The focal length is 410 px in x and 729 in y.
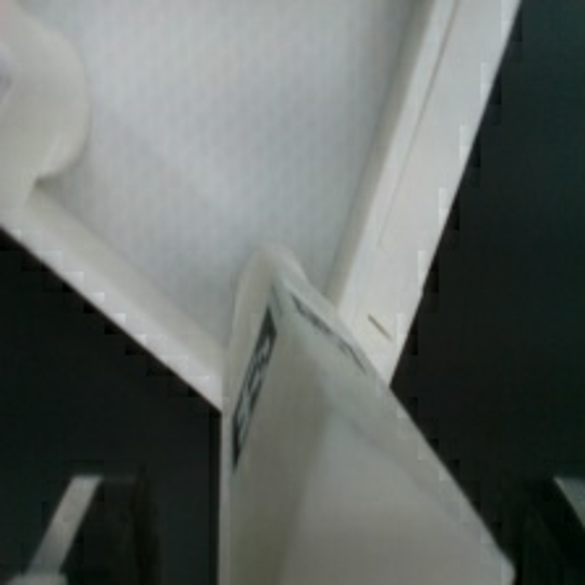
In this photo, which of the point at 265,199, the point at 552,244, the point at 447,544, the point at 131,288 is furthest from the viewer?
the point at 552,244

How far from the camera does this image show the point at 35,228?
14.0 centimetres

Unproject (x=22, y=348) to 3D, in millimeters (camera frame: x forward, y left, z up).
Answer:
(173, 115, -14)

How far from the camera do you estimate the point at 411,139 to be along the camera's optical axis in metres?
0.156

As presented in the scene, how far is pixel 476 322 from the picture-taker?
0.198 m

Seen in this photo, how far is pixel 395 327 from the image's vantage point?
16.3 cm

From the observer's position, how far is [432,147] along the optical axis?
157 mm

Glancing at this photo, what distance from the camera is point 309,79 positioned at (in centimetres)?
17.3

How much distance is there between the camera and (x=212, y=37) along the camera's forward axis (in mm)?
166

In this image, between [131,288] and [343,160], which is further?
[343,160]

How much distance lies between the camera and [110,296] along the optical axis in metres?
0.146

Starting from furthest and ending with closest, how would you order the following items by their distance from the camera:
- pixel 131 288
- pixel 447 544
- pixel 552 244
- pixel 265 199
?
pixel 552 244
pixel 265 199
pixel 131 288
pixel 447 544

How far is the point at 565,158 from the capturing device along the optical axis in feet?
0.639

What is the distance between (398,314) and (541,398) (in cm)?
9.8

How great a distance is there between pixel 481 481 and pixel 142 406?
0.165 metres

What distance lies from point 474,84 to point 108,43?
141 millimetres

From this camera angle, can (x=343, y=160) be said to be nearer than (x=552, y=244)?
Yes

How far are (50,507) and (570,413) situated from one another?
250mm

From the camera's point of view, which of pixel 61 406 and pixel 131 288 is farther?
pixel 61 406

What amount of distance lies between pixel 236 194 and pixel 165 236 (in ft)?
0.101

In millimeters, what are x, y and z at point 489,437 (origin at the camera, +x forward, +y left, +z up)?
(206, -96, -42)

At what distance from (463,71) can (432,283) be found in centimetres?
5.8

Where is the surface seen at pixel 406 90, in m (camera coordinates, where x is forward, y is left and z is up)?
(0.166, -0.044, 0.045)
